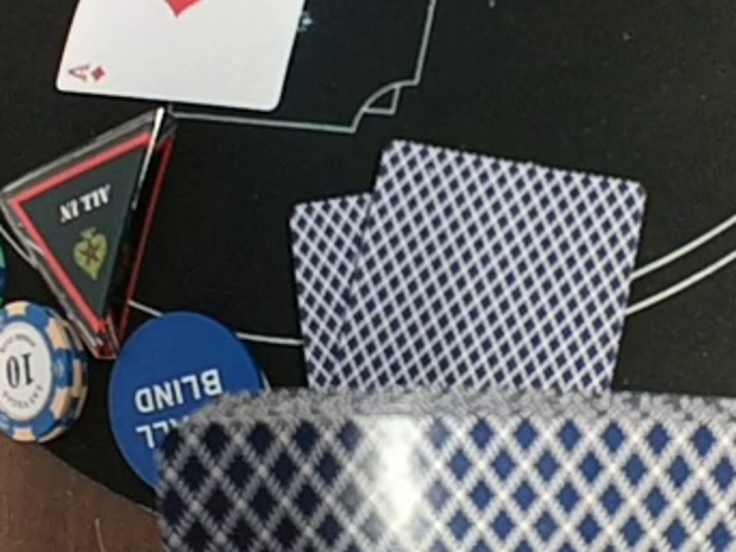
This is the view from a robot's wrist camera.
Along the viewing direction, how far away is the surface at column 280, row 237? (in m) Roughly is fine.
~0.18 meters

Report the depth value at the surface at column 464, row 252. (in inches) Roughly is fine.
~6 inches

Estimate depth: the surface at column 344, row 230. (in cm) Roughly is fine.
~17 centimeters

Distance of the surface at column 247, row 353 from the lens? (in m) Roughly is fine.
~0.18 meters

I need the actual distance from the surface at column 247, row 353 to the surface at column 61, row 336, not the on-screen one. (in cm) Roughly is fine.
~6 centimeters

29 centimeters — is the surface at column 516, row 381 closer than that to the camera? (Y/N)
Y

